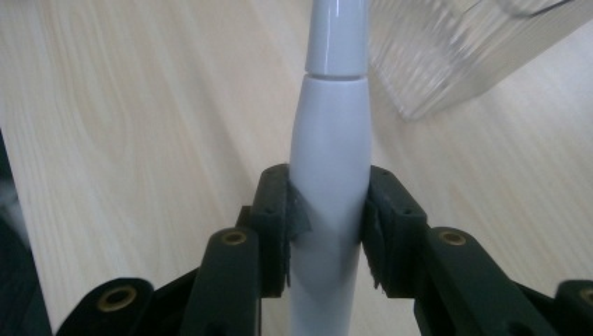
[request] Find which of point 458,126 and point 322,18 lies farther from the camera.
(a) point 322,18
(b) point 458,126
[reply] b
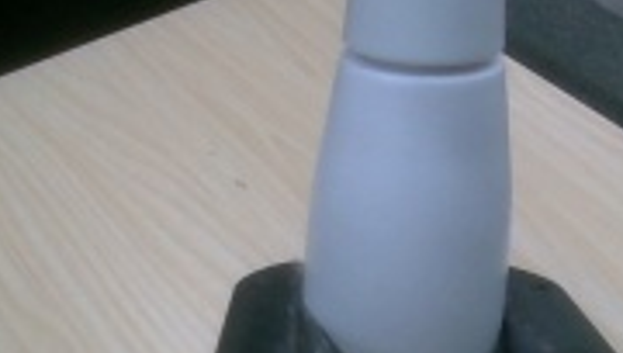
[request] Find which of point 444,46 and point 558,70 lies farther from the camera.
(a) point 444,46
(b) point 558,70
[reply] b
